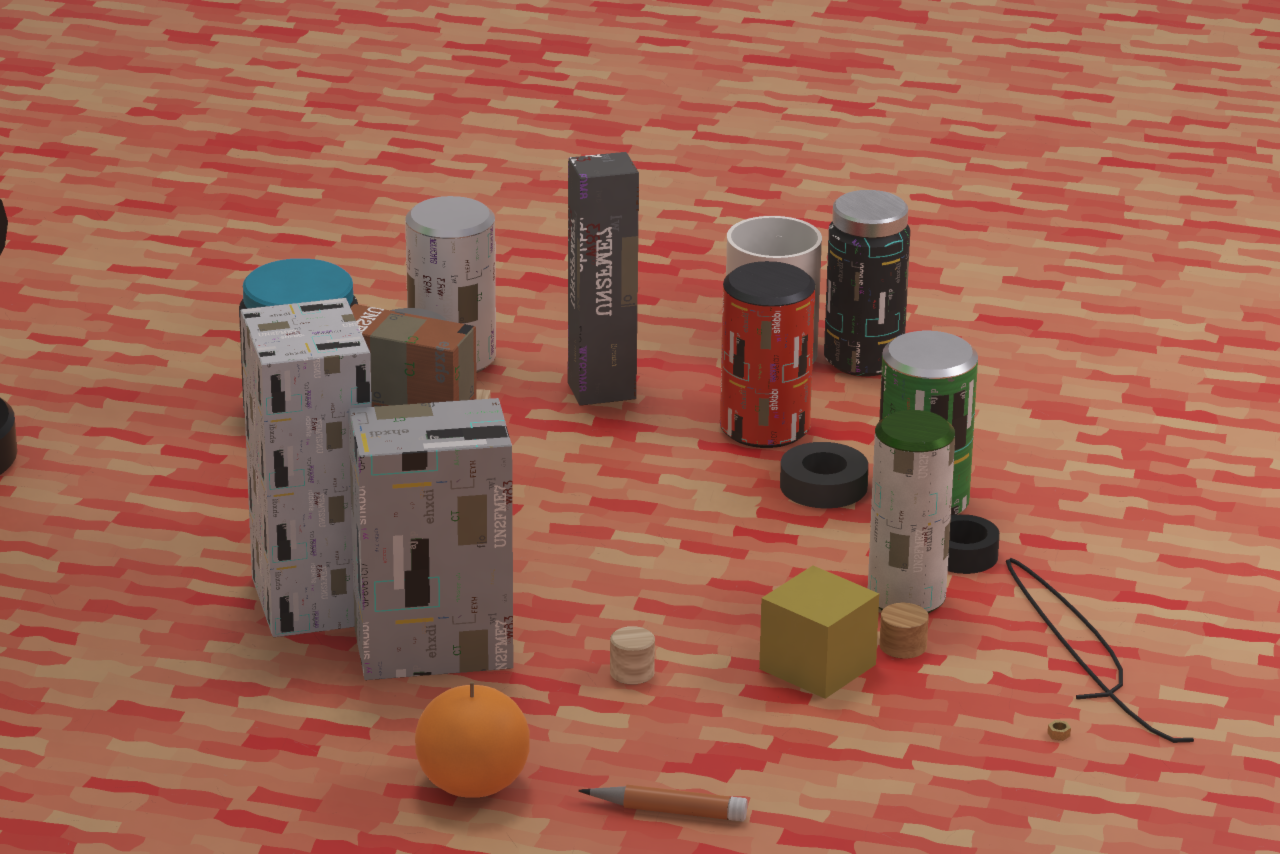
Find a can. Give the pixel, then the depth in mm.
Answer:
(767,354), 2771 mm

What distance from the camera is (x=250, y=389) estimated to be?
2544 mm

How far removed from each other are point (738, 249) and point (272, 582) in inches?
19.83

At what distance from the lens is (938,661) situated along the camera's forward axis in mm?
2563

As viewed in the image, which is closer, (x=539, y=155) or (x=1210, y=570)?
(x=1210, y=570)

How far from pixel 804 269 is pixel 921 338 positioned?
0.648 feet

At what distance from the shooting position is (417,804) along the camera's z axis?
2.412 m

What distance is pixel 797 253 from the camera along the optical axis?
2.930 m

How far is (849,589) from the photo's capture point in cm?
253.6

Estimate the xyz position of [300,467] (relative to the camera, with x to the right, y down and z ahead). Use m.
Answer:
(-0.220, 0.026, 2.523)

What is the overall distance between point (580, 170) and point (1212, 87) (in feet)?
2.672

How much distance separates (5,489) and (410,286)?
0.342m

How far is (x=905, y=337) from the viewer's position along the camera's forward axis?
270.3 centimetres

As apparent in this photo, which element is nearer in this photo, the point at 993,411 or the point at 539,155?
the point at 993,411

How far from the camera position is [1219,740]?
2484mm

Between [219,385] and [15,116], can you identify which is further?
[15,116]

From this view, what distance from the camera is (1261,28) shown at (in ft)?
11.481

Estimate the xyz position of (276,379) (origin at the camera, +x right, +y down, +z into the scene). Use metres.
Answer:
(-0.233, -0.030, 2.487)
